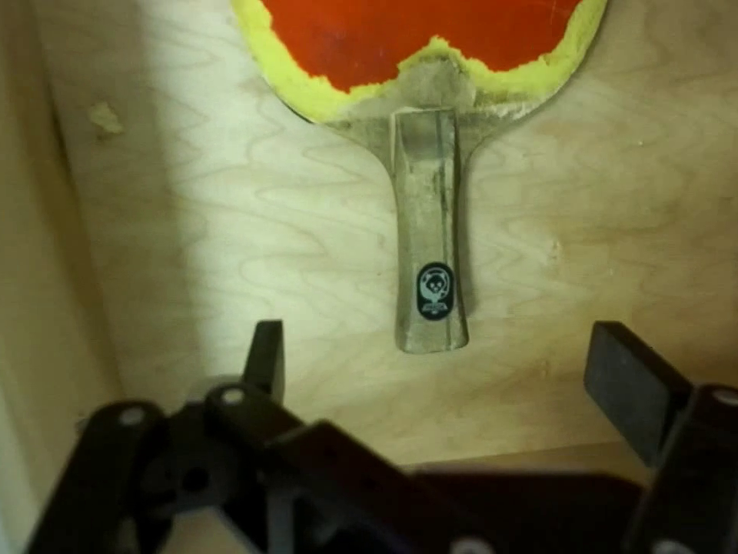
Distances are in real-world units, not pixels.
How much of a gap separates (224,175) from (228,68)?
4.3cm

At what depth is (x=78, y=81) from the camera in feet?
0.71

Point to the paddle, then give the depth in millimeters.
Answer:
(428,145), 230 millimeters

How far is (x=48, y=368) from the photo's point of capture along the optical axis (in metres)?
0.19

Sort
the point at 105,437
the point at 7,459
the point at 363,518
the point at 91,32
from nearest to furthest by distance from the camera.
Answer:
the point at 363,518 < the point at 105,437 < the point at 7,459 < the point at 91,32

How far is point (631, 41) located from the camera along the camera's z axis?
0.25 m

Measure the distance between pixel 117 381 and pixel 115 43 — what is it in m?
0.15

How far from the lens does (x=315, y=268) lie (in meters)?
0.26

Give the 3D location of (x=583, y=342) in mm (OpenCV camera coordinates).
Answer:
(106, 33, 287)

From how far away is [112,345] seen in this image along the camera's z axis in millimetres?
254

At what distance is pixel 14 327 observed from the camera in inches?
6.59

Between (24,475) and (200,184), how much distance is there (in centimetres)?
12.8

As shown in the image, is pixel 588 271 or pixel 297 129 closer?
pixel 297 129

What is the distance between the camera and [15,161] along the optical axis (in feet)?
0.59

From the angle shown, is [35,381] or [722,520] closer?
[722,520]

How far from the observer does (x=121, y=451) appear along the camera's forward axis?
9.4cm

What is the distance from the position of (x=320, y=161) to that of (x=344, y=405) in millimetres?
121

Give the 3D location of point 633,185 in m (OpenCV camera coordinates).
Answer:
(0.120, -0.041, 0.266)
